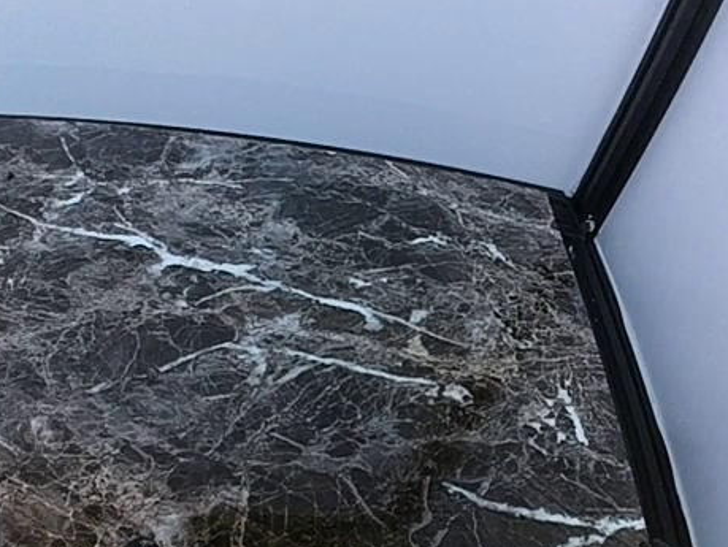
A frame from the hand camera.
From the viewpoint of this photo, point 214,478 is 23.2 cm away.
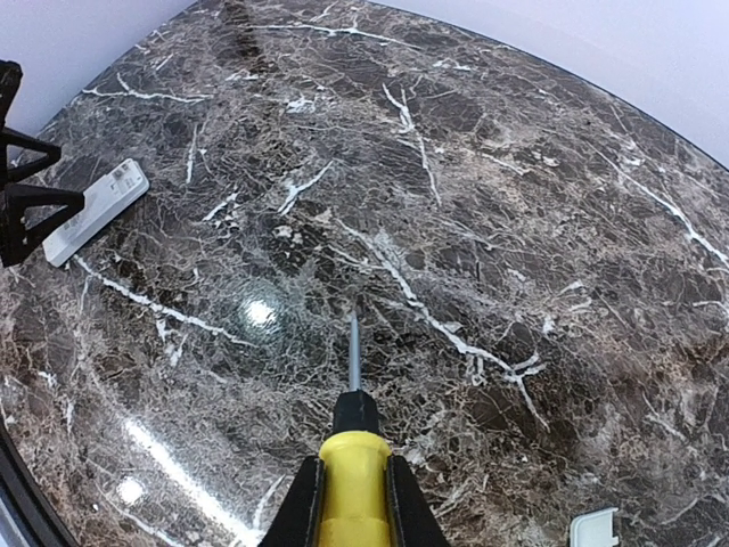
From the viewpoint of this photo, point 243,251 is 31.6 cm away.
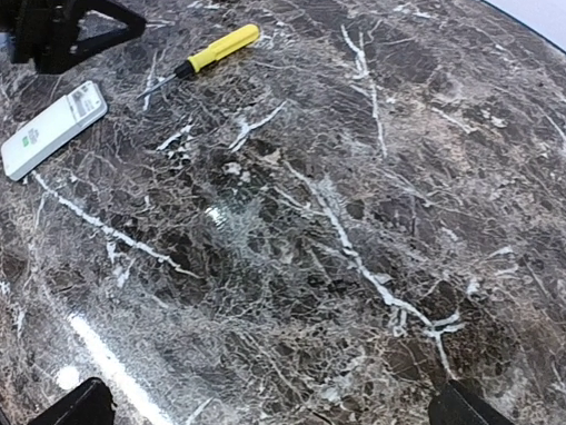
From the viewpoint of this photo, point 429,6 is 38.6 cm away.
